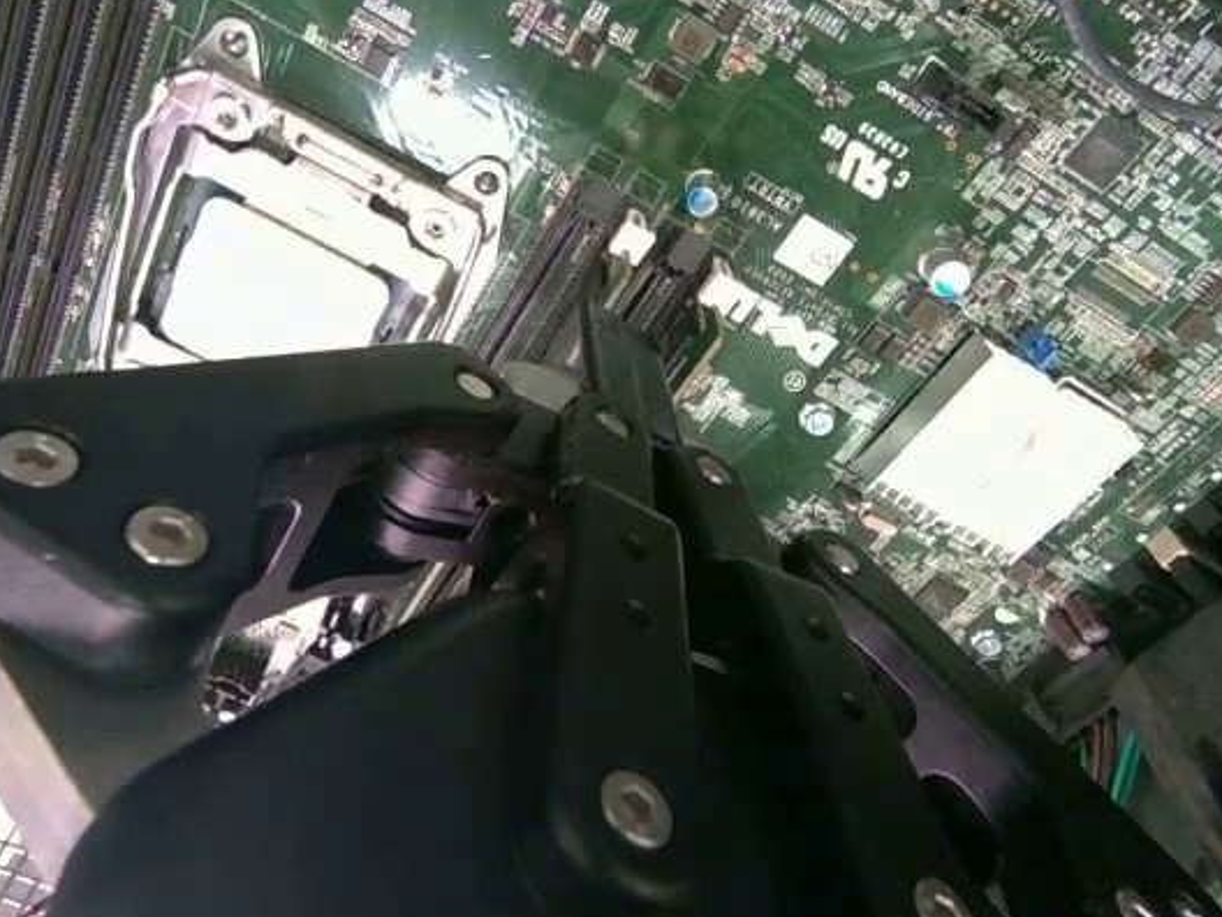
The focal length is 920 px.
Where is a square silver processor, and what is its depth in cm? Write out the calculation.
Pixel: (996, 450)
Opposite edges: (937, 522), (1062, 383)
Span in pixels = √((1062 - 937)² + (522 - 383)²) = 187 px
Real span ≈ 4.3 cm
Depth = focal length × real span / span in pixels = 920 × 4.3 / 187 = 21.2 cm
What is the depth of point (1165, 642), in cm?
20.9
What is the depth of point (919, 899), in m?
0.067
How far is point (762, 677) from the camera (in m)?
0.092
